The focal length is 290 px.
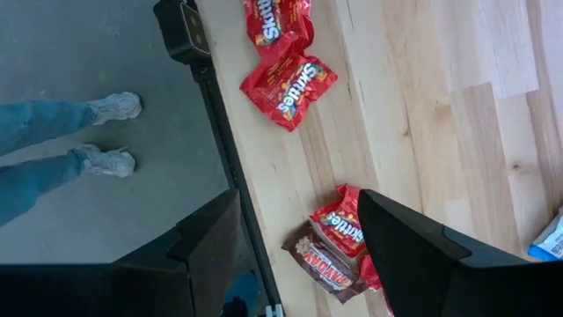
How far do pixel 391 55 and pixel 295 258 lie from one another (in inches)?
9.28

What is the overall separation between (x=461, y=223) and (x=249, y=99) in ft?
0.883

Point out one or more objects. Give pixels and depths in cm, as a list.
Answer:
- red packet (346, 226): 30.1 cm
- black frame rail (223, 151): 32.0 cm

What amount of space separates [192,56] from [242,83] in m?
0.057

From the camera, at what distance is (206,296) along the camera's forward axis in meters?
0.071

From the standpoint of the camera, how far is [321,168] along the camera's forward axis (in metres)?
0.315

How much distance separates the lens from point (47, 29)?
1163 mm

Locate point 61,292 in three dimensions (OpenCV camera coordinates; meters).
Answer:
(-0.027, 0.017, 0.035)

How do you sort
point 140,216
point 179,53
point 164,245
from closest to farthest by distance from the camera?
point 164,245
point 179,53
point 140,216

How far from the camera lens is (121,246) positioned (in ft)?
4.161

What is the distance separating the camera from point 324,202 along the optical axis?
1.049 ft

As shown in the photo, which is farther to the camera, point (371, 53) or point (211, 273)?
point (371, 53)

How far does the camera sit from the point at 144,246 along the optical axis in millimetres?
65

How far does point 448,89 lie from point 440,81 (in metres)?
0.012

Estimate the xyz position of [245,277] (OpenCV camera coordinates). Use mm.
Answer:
(-136, 483, 1138)

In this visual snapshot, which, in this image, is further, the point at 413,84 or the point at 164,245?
the point at 413,84

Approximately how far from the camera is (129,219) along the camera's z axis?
4.088 feet

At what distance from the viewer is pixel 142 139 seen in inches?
46.96
